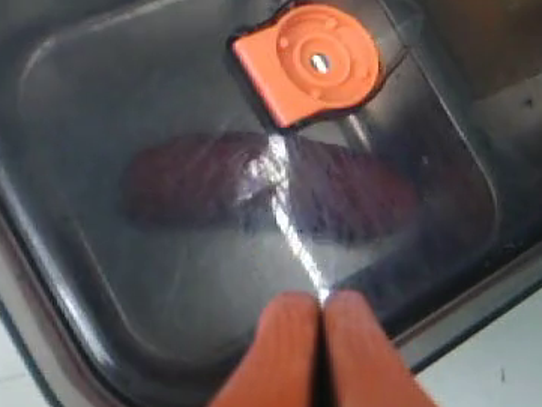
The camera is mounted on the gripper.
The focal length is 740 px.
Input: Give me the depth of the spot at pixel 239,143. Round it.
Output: 24 cm.
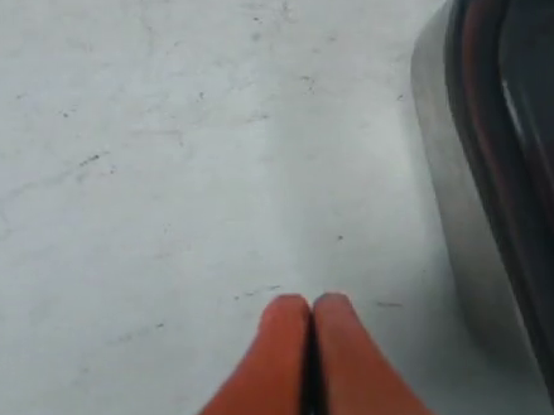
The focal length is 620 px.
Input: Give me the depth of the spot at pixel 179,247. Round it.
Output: 19 cm.
